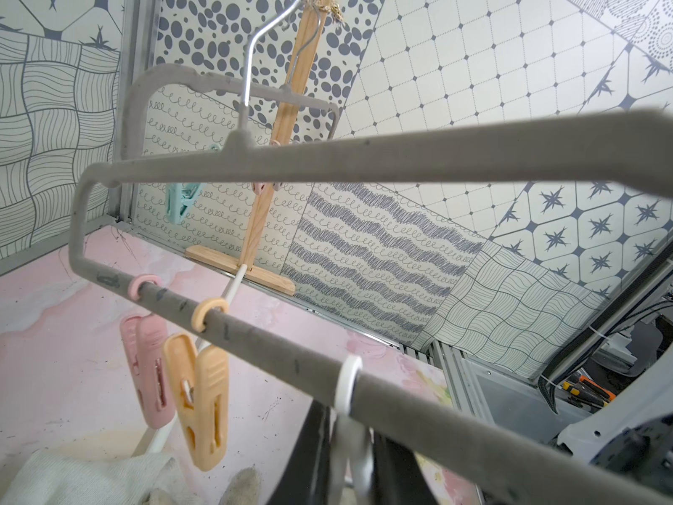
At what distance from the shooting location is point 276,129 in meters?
0.426

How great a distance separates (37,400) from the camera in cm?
30.2

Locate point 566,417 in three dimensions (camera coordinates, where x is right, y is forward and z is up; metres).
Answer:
(0.537, 0.640, -0.358)

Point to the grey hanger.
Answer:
[388,162]

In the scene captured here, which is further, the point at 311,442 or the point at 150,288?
the point at 150,288

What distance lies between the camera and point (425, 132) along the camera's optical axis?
6.0 centimetres

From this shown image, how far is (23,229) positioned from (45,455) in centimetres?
33.8

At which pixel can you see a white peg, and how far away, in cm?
(347,394), 7.3 cm

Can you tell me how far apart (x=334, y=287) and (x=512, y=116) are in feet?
1.481

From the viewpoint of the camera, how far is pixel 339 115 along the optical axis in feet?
1.543

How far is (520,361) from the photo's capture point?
2.234 ft

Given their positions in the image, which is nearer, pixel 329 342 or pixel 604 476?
pixel 604 476

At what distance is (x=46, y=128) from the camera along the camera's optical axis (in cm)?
39.9

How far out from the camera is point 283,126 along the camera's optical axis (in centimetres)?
42.1

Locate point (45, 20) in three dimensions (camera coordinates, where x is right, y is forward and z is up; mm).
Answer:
(-344, 346, 257)

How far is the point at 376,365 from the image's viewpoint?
533mm

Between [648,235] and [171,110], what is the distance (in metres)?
0.920

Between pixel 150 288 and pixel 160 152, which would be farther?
pixel 160 152

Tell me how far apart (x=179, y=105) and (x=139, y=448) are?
19.04 inches
